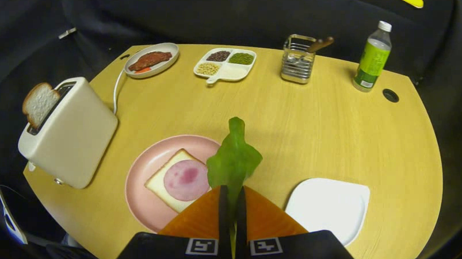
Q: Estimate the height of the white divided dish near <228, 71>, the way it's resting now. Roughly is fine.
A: It stands 0.02 m high.
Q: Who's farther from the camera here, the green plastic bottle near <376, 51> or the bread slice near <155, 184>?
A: I'd go with the green plastic bottle.
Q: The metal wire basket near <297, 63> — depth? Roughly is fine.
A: The depth is 0.41 m.
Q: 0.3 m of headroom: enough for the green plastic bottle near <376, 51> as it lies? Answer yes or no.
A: Yes
